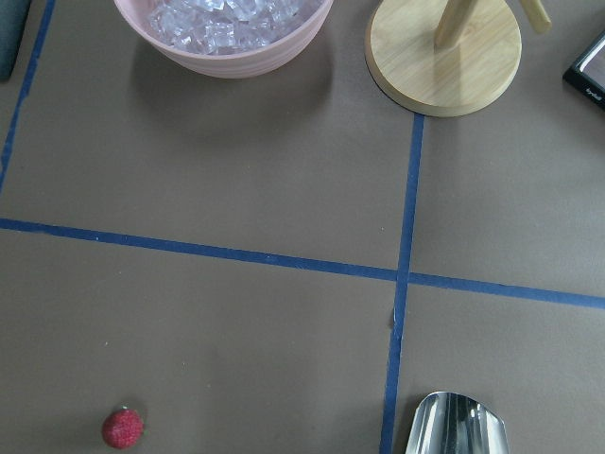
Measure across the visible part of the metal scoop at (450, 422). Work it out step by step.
Real span ≈ 7.4 cm
Edge pixels: (413, 422), (502, 422)
Span in the image = 502 - 413 = 89 px
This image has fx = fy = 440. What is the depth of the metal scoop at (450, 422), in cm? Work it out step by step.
Depth = focal length × real span / span in the image = 440 × 7.4 / 89 = 36.6 cm
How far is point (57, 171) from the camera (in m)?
0.431
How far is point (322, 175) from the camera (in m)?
0.420
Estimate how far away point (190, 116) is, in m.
0.437
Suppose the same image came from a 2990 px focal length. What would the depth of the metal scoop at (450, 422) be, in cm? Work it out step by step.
Depth = focal length × real span / span in the image = 2990 × 7.4 / 89 = 248.6 cm
